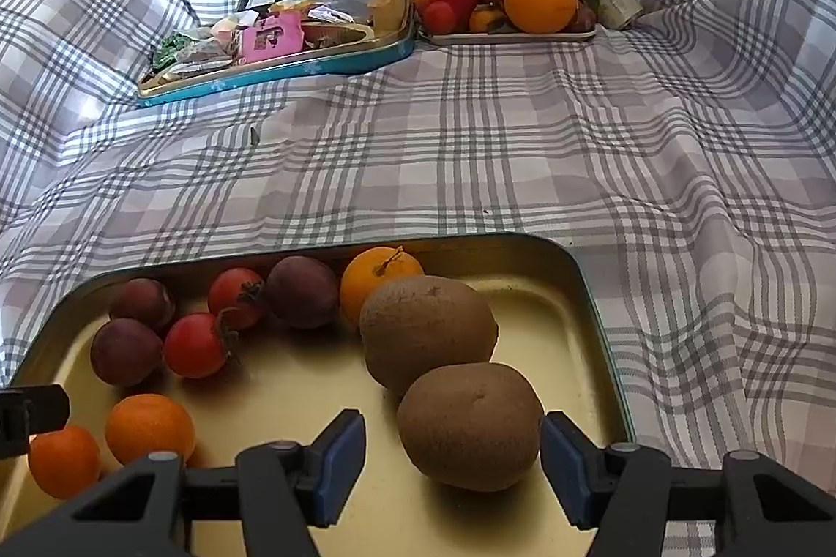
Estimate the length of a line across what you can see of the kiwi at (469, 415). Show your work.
Physical size ≈ 4.7 cm
Edges: (461, 488), (475, 363)
Size in pixels = √((475 - 461)² + (488 - 363)²) = 126 px
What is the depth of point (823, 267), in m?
0.276
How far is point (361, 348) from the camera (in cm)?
27.7
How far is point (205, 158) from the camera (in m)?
0.401
